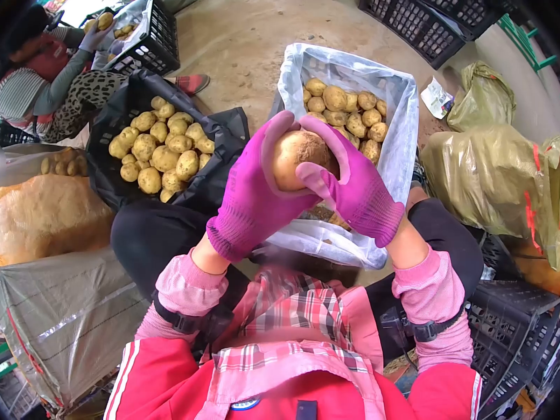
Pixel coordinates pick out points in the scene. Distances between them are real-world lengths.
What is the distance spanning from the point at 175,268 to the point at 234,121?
36.7 cm

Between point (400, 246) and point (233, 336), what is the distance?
32.2 cm

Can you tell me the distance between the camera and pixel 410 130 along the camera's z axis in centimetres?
40.9

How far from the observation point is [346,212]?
204 millimetres

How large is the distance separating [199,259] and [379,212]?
0.674 ft

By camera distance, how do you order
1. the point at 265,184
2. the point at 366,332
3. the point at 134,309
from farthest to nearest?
the point at 134,309
the point at 366,332
the point at 265,184

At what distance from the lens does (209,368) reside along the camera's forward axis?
19.7cm

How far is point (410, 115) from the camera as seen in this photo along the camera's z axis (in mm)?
408

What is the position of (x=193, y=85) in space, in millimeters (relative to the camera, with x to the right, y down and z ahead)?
(-333, -498, 693)

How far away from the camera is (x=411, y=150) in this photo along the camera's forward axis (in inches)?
16.16

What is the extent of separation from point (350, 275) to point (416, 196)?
0.35 meters

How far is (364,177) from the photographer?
0.21 m

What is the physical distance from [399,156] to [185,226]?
0.47 metres

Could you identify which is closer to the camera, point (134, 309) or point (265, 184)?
point (265, 184)

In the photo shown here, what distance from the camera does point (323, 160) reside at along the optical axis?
0.22 m

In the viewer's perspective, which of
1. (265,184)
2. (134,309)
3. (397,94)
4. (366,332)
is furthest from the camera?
(397,94)

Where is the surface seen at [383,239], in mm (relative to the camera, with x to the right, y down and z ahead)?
(109, 29, 206)

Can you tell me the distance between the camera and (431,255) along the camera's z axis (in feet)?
0.66

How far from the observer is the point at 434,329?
0.642ft

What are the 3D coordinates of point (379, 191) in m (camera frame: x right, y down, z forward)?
(0.100, -0.020, 0.201)

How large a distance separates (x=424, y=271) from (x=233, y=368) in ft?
0.84

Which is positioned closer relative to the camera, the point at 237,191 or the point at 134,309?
the point at 237,191

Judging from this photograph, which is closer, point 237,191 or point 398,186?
point 237,191
